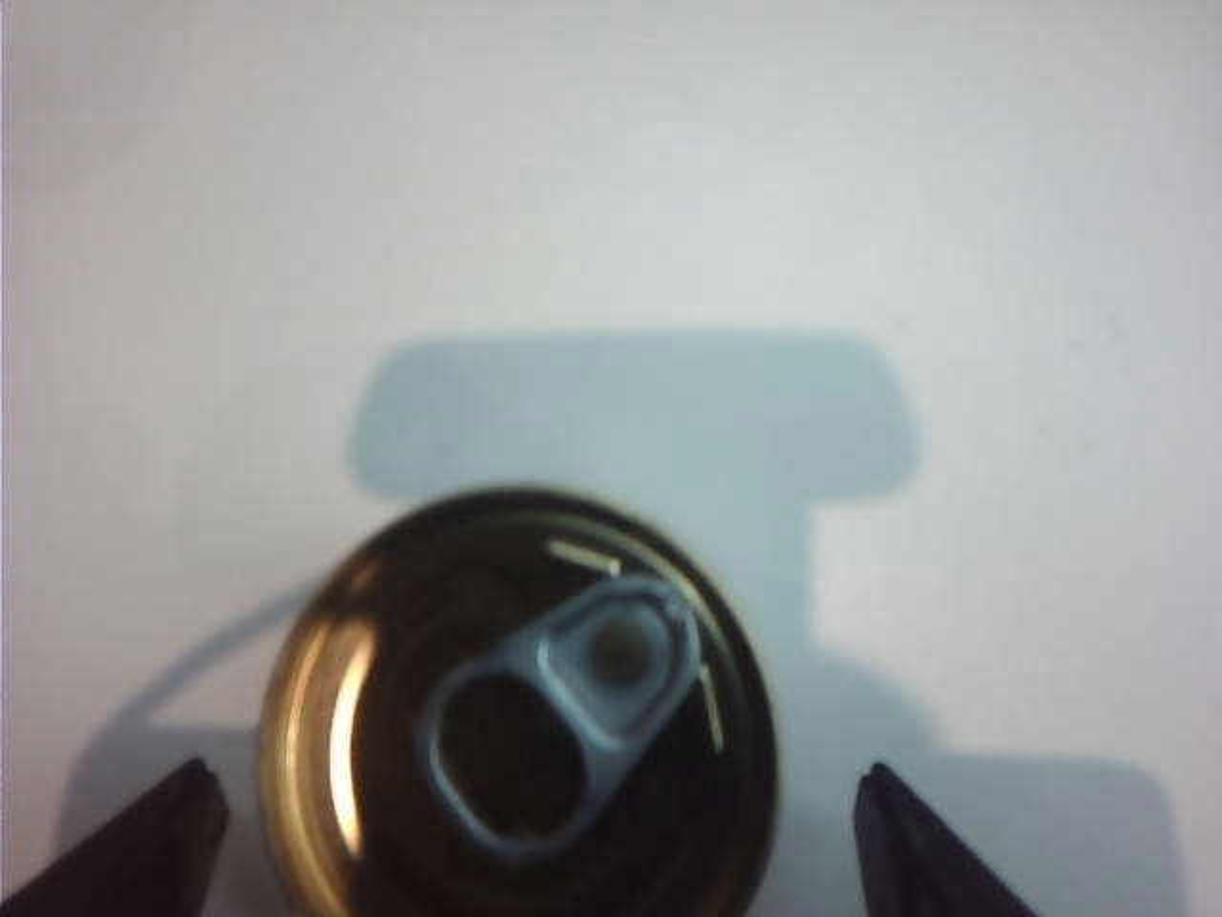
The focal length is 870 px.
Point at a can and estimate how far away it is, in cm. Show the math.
Position in the image: (506, 612)
Endpoints: (266, 703), (766, 703)
Size in the image = 766 − 266 = 500 px
Physical size ≈ 5.4 cm
Depth = focal length × physical size / size in the image = 870 × 5.4 / 500 = 9.4 cm
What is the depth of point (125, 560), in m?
0.137
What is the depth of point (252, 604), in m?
0.134
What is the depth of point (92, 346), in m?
0.143
